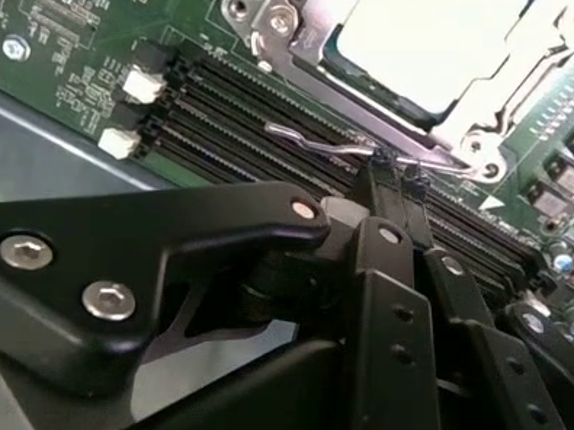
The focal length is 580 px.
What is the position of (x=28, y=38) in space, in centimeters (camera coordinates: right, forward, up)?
(-7.8, 18.3, 5.3)

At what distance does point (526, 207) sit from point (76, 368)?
16.3 centimetres

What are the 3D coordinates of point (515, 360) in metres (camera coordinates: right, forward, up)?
(0.037, 0.090, -0.024)

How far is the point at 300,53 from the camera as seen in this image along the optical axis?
0.552 feet

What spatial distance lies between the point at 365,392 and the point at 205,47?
13.4 centimetres

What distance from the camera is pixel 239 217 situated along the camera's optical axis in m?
0.101

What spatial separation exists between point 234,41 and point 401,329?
0.118m

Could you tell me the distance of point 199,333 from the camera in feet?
0.343

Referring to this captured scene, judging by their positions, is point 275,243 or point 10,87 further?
point 10,87

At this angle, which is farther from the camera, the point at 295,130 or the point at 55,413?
the point at 295,130

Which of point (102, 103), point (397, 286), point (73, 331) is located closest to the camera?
point (73, 331)

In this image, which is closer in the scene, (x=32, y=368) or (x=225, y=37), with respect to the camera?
(x=32, y=368)

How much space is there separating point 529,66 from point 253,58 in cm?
8.2

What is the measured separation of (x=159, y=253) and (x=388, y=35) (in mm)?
105

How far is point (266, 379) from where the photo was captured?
0.077m

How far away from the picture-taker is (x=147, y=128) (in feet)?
0.582

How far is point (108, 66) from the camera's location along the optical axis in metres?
0.184

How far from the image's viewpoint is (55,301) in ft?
0.231

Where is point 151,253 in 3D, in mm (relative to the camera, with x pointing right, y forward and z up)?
(-19, 84, -6)

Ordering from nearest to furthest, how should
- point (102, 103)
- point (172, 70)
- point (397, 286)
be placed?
point (397, 286)
point (172, 70)
point (102, 103)

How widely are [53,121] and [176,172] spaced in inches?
1.66

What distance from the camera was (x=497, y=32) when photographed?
0.158m

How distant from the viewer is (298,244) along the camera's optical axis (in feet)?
0.352
